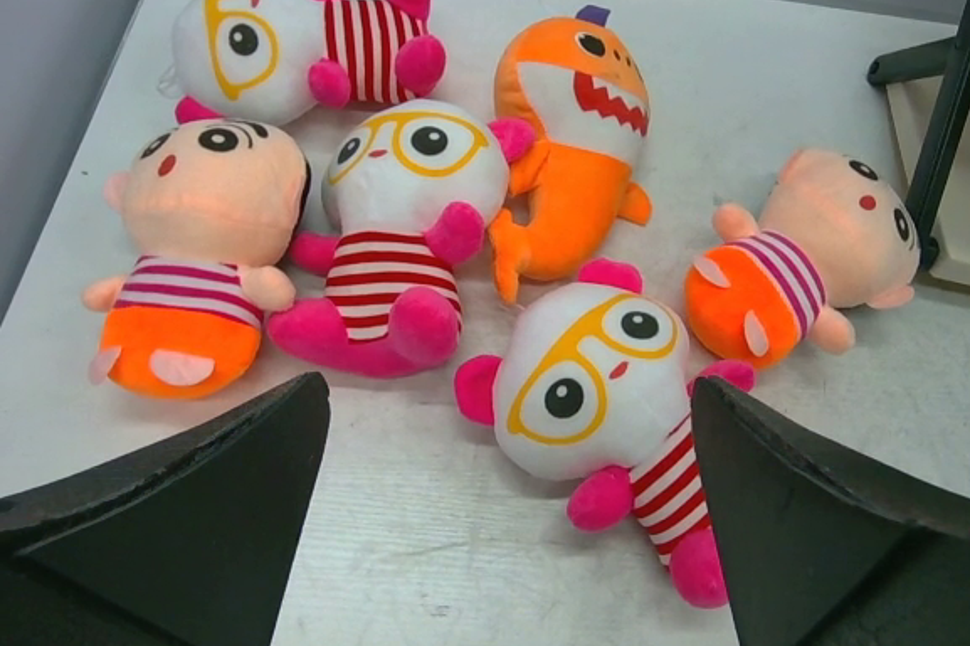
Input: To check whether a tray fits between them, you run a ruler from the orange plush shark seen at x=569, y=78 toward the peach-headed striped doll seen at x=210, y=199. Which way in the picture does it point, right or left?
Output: left
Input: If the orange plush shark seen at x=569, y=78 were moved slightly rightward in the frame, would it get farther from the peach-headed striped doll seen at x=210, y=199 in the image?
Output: yes
